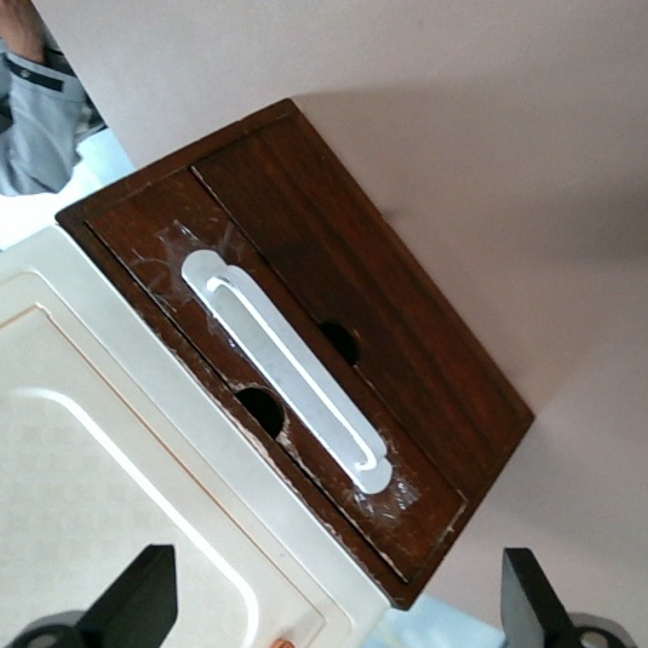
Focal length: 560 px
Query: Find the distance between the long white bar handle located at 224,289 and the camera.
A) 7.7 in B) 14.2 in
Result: B
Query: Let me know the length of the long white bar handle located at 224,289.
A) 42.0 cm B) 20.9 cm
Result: B
